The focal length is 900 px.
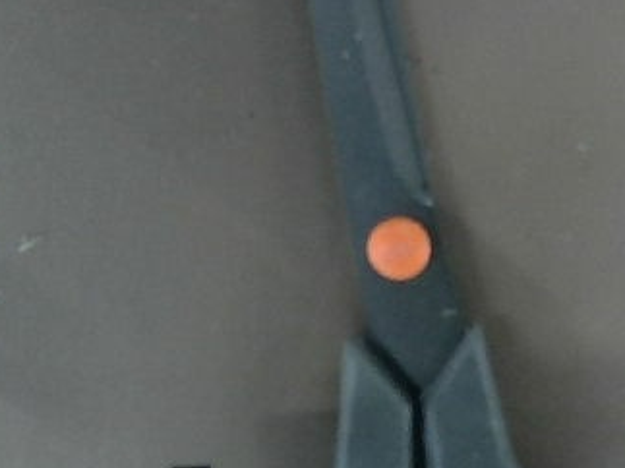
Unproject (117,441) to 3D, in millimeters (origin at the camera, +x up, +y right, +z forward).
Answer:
(-36, -34, 157)

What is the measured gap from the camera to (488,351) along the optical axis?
15.0 cm

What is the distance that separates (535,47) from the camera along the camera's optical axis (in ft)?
0.47

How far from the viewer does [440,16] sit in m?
0.14

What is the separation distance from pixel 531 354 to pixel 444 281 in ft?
0.07

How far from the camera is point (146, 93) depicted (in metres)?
0.15

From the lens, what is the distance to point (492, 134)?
0.480 feet

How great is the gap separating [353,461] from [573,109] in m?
0.07

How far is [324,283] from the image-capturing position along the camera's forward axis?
15.1 cm

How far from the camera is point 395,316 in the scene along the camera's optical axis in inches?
5.92

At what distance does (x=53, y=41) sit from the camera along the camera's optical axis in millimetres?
150

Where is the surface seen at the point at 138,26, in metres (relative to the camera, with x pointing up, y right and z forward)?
(0.034, -0.028, 0.149)

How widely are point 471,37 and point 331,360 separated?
0.192 feet

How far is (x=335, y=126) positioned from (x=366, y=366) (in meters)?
0.04

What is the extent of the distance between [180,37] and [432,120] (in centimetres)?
4.3

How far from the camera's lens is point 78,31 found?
150mm

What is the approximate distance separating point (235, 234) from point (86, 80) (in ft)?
0.11

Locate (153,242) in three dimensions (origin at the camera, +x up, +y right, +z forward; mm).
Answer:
(-2, -26, 152)
